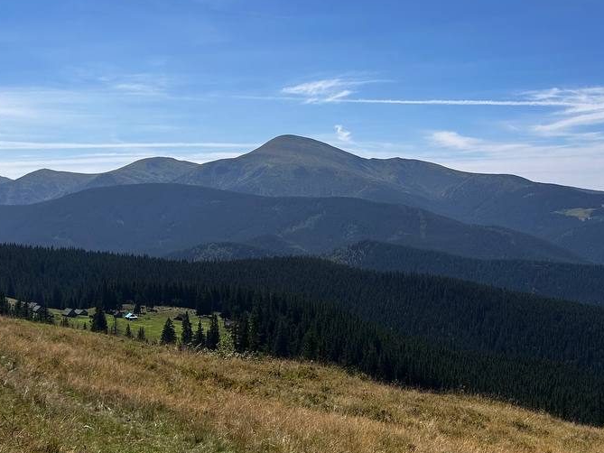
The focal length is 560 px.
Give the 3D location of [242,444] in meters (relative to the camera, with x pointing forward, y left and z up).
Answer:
(14.39, 1.26, -5.20)

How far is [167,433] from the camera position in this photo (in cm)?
1503

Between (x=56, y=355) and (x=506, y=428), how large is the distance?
59.5 ft

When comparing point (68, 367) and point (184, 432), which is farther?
point (68, 367)

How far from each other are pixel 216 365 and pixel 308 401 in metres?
6.64

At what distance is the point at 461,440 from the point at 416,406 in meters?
6.25

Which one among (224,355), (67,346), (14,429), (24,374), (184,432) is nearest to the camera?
(14,429)

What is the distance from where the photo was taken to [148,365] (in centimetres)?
2664

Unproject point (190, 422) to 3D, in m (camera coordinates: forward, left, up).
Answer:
(16.02, 2.74, -5.15)

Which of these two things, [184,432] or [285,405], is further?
[285,405]

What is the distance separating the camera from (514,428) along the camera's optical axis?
2291 cm

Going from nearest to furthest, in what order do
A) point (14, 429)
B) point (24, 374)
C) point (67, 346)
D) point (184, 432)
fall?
1. point (14, 429)
2. point (184, 432)
3. point (24, 374)
4. point (67, 346)

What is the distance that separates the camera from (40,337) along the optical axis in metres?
30.5

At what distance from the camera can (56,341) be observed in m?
30.2

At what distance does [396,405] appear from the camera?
2434 centimetres

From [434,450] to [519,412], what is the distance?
14.3 m

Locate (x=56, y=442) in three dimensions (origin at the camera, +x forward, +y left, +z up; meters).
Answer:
(11.87, 4.46, -4.02)

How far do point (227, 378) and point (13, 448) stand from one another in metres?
15.0

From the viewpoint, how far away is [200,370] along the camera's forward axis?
87.8 ft

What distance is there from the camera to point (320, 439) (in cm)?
1520

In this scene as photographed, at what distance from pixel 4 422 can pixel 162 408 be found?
209 inches

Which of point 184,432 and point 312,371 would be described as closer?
point 184,432

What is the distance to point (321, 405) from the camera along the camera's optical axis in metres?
23.0
